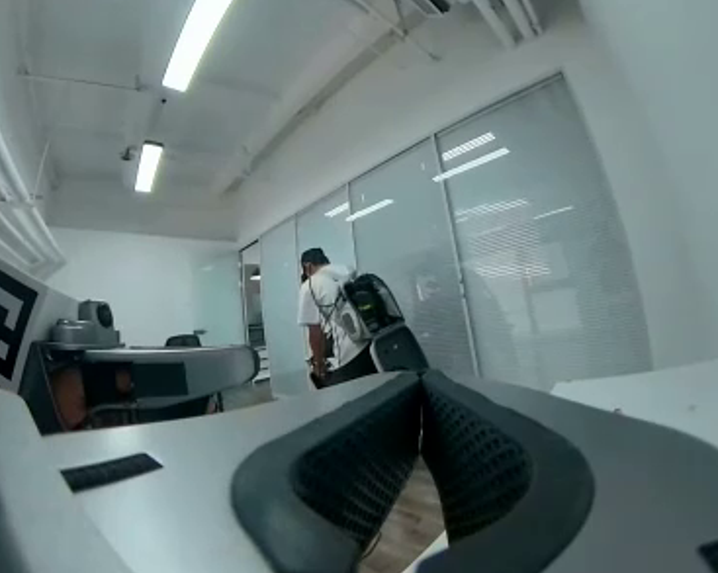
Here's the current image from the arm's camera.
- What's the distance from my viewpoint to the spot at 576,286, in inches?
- Approximately 56.7 in
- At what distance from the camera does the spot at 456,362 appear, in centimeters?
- Approximately 210.9 cm
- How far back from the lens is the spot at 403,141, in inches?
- Approximately 91.1 in
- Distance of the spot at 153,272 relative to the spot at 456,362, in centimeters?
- Approximately 449.5 cm
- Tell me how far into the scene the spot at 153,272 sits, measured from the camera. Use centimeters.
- Approximately 430.5 cm
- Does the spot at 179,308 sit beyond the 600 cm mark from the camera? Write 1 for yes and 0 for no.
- 0
